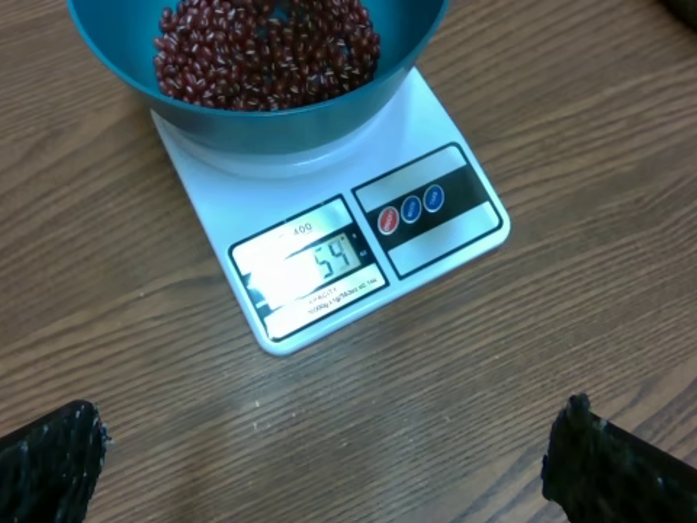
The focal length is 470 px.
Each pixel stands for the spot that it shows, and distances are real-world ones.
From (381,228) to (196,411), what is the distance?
135mm

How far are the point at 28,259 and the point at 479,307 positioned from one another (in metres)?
0.254

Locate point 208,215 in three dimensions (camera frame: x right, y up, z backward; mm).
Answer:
(-74, 24, -247)

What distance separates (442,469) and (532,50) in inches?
10.62

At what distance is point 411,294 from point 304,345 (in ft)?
0.219

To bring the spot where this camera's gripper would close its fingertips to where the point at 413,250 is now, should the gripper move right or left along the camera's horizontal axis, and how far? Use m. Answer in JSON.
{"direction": "right", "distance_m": 0.038}

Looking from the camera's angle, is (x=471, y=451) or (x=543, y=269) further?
(x=543, y=269)

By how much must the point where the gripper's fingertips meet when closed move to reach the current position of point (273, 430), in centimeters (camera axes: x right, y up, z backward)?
(-3.4, -5.2, -14.2)

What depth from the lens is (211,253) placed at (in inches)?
10.39

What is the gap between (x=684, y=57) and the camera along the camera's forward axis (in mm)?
322

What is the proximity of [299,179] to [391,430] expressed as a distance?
140 mm

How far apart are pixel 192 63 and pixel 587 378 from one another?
269 mm

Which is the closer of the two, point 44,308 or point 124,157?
point 44,308

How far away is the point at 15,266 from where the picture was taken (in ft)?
0.841

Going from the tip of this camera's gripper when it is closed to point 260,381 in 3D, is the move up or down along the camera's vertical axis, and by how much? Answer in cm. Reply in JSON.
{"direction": "down", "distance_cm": 2.8}

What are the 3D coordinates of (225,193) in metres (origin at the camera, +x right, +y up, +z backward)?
(-0.066, 0.036, -0.251)

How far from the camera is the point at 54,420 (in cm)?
8.0

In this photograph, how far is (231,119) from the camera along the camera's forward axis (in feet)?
0.580

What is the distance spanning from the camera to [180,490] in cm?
22.7

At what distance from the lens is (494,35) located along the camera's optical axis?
32.0 centimetres

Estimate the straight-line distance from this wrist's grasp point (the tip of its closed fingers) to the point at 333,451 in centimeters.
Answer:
15.4

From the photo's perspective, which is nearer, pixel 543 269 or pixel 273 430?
pixel 273 430

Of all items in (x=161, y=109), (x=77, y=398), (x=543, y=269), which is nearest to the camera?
(x=161, y=109)

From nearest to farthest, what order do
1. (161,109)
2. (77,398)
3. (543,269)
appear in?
1. (161,109)
2. (77,398)
3. (543,269)

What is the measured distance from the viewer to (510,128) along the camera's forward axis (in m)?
0.298

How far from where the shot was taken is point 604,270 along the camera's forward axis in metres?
0.273

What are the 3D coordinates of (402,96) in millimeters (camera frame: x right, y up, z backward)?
(31, 95, -272)
